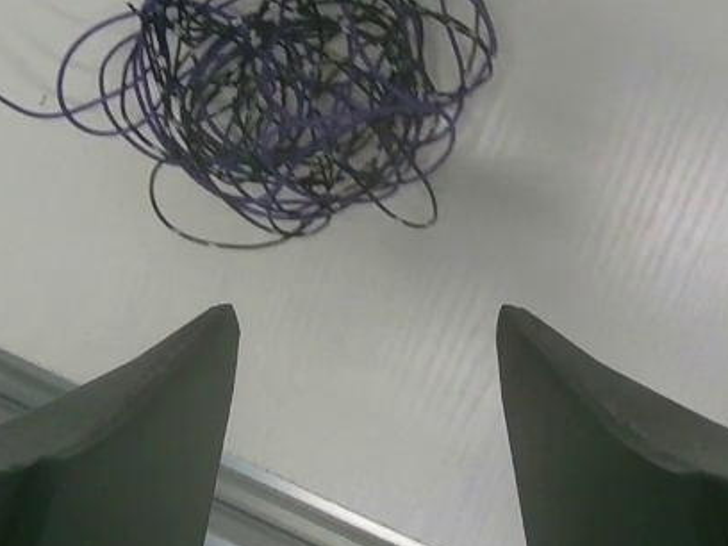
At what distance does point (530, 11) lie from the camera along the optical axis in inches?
10.06

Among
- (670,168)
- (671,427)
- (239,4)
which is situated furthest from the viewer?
(239,4)

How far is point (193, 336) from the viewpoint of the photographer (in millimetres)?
125

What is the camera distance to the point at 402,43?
26.2 centimetres

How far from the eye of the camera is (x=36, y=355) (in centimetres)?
33.0

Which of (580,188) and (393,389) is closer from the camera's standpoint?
(580,188)

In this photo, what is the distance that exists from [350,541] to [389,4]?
0.228 m

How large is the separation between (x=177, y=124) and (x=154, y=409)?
0.679 feet

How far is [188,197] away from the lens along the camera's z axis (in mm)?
298

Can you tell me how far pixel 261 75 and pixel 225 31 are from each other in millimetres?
22

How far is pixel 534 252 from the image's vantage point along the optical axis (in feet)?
0.893

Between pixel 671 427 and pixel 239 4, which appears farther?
pixel 239 4

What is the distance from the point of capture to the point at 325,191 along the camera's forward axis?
0.283 meters

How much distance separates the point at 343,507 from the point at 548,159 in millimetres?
173

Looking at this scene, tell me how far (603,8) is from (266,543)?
267mm

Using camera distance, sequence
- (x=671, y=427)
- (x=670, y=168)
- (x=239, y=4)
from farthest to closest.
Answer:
(x=239, y=4) → (x=670, y=168) → (x=671, y=427)

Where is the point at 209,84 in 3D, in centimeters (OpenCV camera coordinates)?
(-6.3, -7.7, 28.0)

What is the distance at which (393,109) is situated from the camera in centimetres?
26.6

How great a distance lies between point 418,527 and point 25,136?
245 millimetres

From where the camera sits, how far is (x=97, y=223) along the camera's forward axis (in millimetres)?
310

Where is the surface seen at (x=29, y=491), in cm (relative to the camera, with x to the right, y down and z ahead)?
(-3.0, 1.9, 6.3)

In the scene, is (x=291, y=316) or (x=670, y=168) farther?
(x=291, y=316)

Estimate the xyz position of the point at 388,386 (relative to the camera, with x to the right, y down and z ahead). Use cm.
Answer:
(1.0, 4.7, 29.5)
